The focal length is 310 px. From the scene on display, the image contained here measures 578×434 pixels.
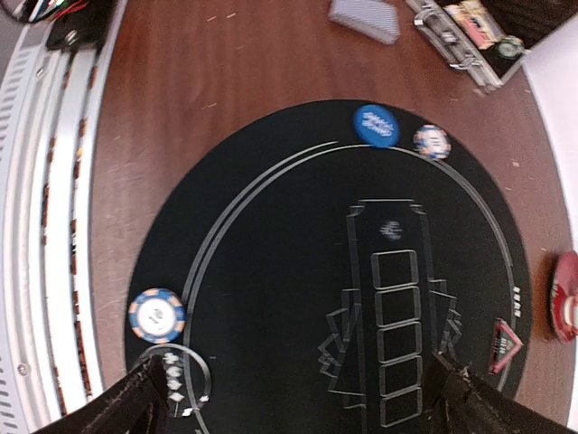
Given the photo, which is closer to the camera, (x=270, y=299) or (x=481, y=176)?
(x=270, y=299)

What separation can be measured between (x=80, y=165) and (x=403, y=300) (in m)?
0.314

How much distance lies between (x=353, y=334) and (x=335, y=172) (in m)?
0.145

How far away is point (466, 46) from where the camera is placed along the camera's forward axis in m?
0.353

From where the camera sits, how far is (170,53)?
25.5cm

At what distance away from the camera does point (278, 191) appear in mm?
257

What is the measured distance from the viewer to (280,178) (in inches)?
10.20

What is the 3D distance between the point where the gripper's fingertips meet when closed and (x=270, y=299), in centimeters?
14.7

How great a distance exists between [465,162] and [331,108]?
0.598ft

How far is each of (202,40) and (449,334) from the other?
0.397 m

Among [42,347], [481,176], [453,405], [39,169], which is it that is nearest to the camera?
[453,405]

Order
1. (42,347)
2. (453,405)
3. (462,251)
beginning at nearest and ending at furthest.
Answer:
(453,405), (42,347), (462,251)

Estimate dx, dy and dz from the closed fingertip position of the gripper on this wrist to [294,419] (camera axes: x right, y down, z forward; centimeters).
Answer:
(0.0, 12.0, 12.9)

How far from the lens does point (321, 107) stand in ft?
0.936

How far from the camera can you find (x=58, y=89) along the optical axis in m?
0.215

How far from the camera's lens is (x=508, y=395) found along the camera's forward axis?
29.1cm

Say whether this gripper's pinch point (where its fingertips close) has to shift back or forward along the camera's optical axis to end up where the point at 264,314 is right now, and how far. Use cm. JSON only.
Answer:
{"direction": "forward", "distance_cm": 14.1}

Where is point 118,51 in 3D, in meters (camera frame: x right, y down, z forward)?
(-0.173, -0.162, 0.240)

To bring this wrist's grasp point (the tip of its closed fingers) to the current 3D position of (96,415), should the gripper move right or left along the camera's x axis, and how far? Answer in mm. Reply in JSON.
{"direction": "left", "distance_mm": 50}

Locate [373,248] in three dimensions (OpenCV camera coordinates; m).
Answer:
(0.073, 0.030, 0.271)

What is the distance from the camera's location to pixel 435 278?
28.5 cm

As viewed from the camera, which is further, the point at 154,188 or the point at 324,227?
the point at 324,227

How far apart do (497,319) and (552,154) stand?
0.358m

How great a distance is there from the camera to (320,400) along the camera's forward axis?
230 millimetres

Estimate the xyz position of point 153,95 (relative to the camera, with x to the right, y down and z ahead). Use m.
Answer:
(-0.126, -0.108, 0.243)

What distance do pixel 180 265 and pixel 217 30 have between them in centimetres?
23.7

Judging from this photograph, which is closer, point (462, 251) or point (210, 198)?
point (210, 198)
